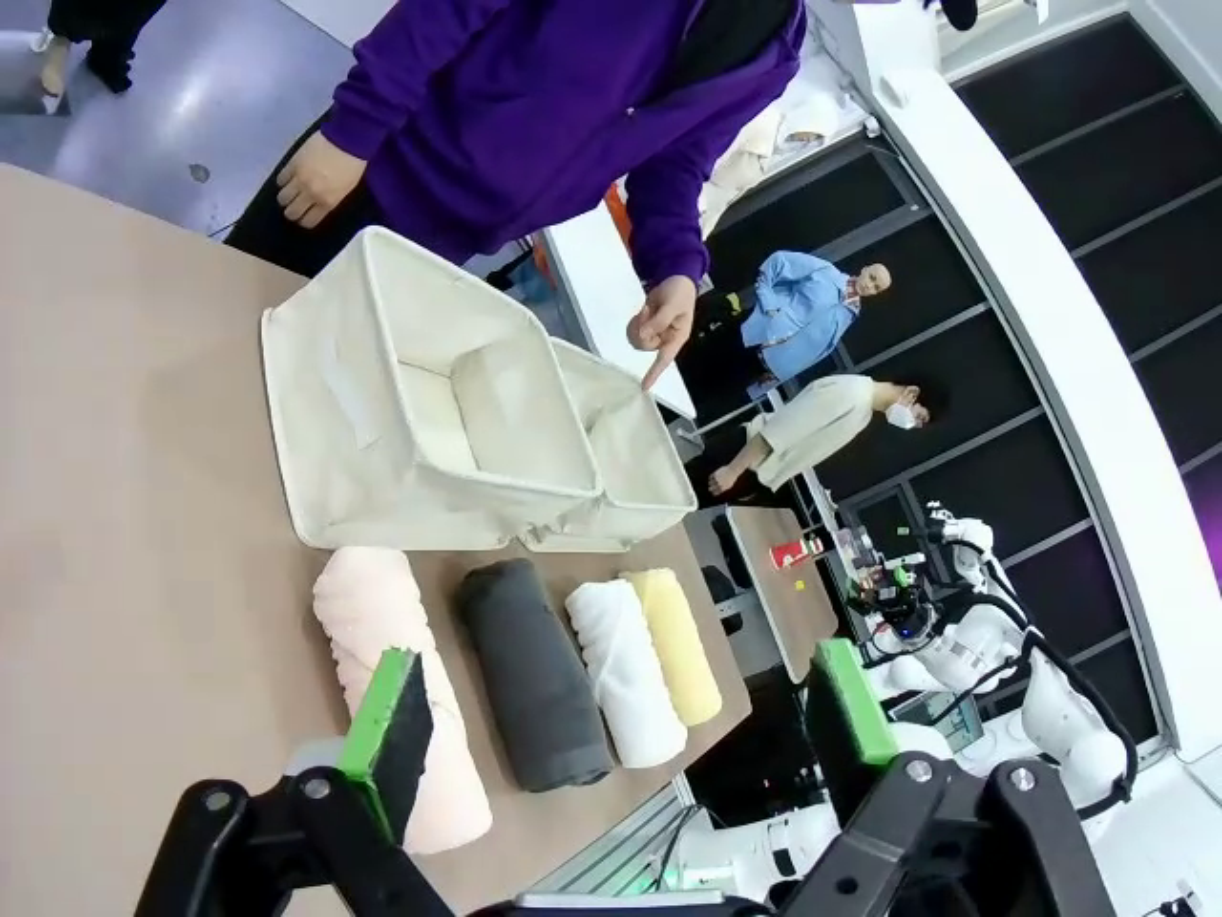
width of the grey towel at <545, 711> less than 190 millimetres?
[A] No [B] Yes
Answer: B
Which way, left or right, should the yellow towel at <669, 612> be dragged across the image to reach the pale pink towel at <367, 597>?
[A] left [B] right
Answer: A
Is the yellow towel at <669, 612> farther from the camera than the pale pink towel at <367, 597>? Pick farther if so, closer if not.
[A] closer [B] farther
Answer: B
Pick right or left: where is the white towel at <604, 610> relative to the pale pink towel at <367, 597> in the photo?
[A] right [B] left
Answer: A
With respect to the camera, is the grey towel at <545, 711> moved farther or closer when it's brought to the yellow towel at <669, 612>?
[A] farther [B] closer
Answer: A
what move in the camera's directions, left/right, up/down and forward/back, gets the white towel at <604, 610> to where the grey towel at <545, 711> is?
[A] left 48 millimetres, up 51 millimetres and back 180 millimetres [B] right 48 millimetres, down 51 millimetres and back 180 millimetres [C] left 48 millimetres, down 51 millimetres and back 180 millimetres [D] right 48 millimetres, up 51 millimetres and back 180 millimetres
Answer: C
